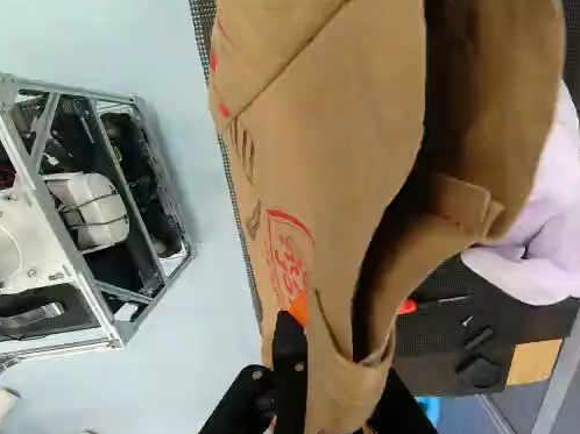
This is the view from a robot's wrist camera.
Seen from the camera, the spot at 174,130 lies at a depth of 104 cm.
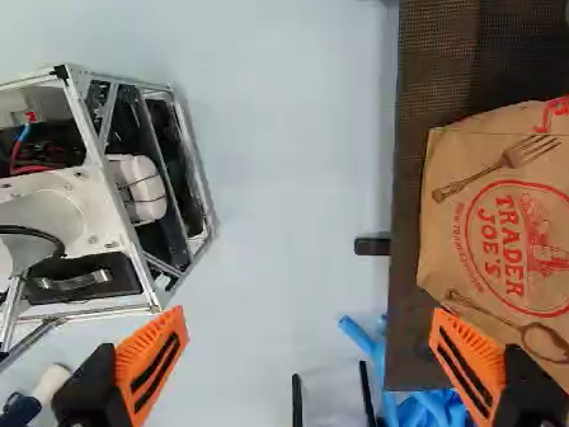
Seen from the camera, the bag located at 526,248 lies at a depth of 36 cm.
